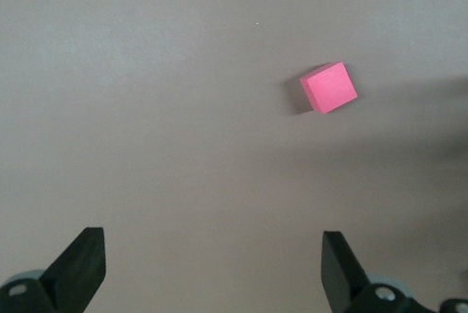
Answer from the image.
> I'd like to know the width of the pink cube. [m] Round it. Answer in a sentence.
Width-wise, the pink cube comes in at 0.07 metres.
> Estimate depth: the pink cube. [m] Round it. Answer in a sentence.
The camera is separated from the pink cube by 0.55 metres.
